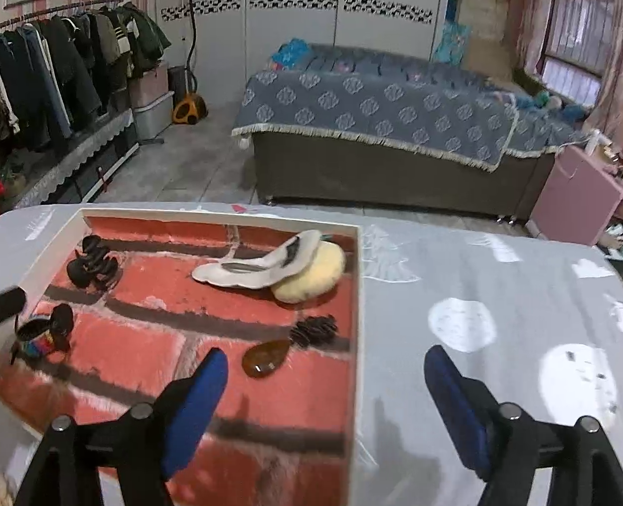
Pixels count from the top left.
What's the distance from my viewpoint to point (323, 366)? 21 cm
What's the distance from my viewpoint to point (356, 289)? 23 cm
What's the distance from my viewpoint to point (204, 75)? 282 cm
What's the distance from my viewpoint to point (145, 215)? 29 cm
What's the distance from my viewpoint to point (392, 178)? 148 cm
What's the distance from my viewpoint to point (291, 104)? 122 cm
